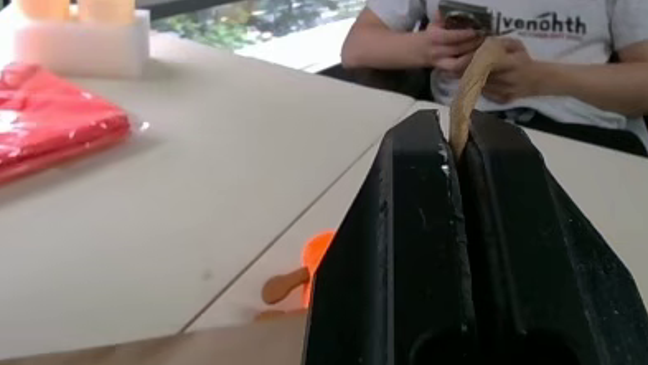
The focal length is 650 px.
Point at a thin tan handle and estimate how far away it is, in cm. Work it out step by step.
Position in the image: (277, 288)
Edge pixels: (262, 298), (307, 268)
Apparent size = √((307 − 262)² + (298 − 268)²) = 54 px
Physical size ≈ 3.2 cm
Distance from the camera = focal length × physical size / apparent size = 650 × 3.2 / 54 = 38.5 cm
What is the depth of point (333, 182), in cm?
55.1
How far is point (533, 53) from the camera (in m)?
1.10
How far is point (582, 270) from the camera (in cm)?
6.4
